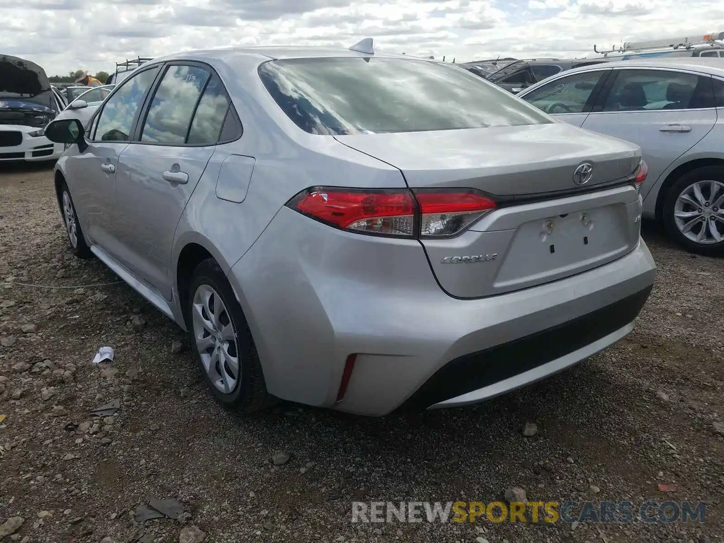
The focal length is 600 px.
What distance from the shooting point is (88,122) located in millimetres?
4215

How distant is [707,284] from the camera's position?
418 cm

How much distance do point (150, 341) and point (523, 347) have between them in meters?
2.27

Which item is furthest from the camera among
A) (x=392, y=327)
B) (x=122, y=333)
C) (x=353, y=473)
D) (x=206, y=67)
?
(x=122, y=333)

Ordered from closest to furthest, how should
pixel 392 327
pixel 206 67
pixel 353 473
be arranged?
pixel 392 327
pixel 353 473
pixel 206 67

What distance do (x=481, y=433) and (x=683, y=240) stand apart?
10.9 feet

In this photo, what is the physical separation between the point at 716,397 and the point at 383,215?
6.35ft

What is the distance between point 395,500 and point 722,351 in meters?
2.10

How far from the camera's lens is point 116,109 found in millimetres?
3781

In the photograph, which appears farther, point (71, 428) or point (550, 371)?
point (71, 428)

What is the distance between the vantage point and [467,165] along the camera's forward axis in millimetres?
1934

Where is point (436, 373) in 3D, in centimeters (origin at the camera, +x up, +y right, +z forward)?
(-33, 24, 193)

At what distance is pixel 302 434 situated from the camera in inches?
101

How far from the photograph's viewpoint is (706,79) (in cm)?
482

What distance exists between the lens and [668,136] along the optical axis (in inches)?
193

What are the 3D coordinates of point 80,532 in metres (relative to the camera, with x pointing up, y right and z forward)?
(-0.89, -0.96, 2.05)

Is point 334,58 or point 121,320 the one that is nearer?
point 334,58

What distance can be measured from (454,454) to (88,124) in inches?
132

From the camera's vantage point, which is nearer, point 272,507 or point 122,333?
point 272,507

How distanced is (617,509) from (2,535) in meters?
2.11

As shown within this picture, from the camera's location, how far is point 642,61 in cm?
536

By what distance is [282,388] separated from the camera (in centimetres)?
223

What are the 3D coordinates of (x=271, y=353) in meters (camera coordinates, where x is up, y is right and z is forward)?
(-0.30, -0.33, 2.19)
